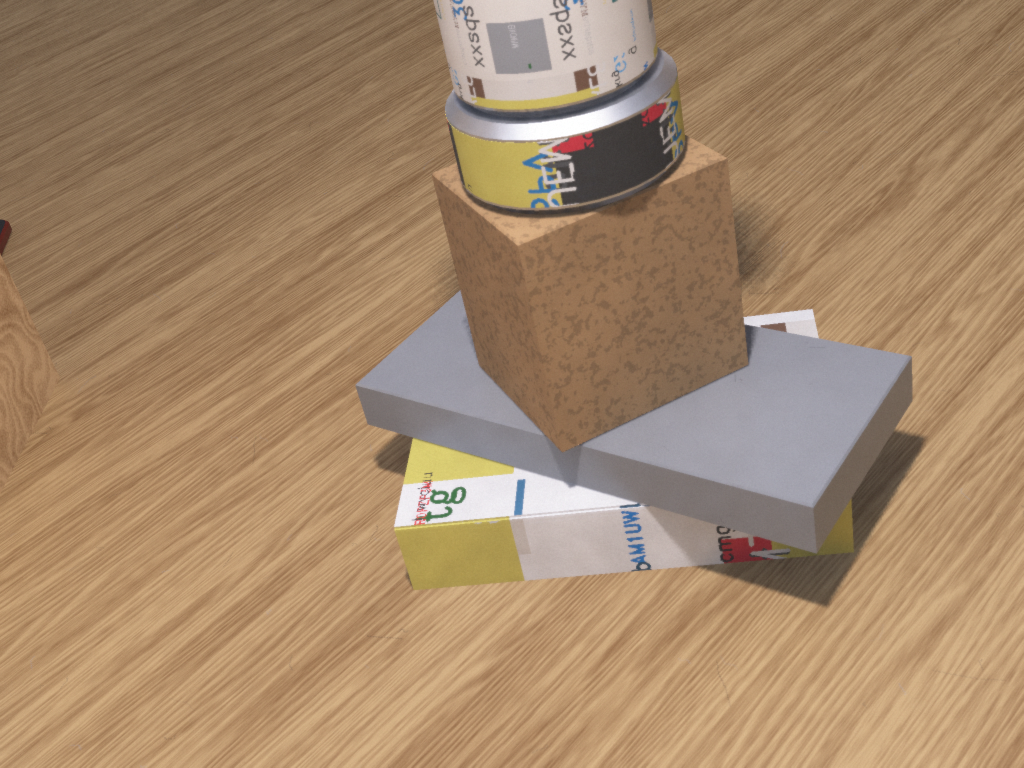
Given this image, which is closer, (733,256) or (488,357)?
(733,256)

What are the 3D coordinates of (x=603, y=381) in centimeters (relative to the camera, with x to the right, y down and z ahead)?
(3.5, -0.1, 48.7)

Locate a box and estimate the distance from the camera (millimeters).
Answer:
(686,451), 482 millimeters

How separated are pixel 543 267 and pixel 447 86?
0.558 m

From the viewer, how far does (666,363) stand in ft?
1.632

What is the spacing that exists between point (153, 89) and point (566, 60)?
2.492 ft

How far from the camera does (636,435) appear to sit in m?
0.495

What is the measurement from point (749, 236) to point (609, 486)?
0.855 ft

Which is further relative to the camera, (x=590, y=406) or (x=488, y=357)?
(x=488, y=357)

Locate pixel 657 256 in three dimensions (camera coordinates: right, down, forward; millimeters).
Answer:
(53, -47, 471)

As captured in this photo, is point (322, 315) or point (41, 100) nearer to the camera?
point (322, 315)

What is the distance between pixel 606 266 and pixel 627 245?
0.035 ft

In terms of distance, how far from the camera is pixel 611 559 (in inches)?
20.32

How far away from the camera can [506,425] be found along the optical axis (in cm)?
51.8

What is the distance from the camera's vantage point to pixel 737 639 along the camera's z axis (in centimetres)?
48.0

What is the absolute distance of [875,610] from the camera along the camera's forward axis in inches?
18.85

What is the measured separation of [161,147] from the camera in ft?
3.227

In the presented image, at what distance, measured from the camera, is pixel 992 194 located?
2.299 feet
